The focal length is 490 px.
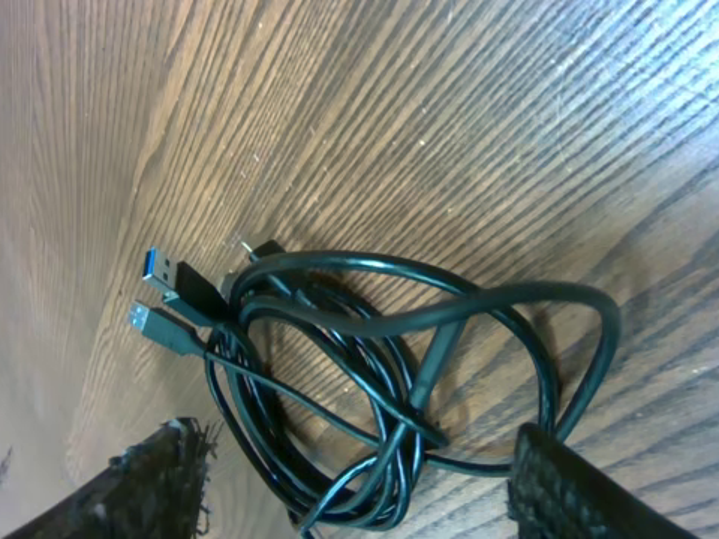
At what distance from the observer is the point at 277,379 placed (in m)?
0.239

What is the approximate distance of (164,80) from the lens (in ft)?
0.718

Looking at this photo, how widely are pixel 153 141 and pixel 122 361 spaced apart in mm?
218

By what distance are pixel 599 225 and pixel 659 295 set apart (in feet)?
0.070

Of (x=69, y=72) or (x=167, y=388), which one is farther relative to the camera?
(x=167, y=388)

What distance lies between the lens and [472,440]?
167 mm

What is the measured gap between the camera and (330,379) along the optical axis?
8.26 inches

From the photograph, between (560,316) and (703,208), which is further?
(560,316)

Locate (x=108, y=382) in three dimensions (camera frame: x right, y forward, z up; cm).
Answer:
(-22.3, 43.3, -10.0)

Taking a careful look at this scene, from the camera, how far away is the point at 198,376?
0.981ft

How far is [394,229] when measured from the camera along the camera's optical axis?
0.160 m

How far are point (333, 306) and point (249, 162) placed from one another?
0.070 meters

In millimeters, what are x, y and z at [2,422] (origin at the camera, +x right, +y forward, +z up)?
(-549, 749, -236)

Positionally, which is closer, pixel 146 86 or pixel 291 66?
pixel 291 66

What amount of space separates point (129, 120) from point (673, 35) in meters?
0.242

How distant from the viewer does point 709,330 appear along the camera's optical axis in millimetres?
108

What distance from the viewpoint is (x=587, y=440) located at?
138 mm
